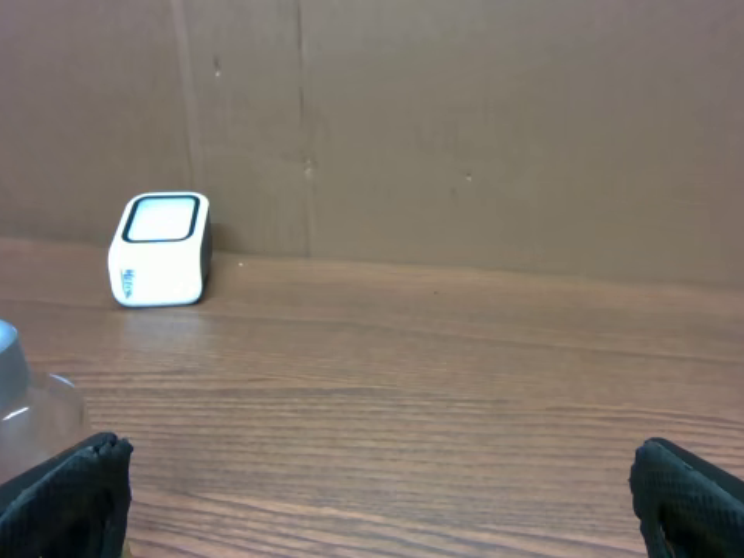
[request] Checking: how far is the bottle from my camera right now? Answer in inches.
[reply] 7.0 inches
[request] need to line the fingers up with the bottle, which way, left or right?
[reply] left
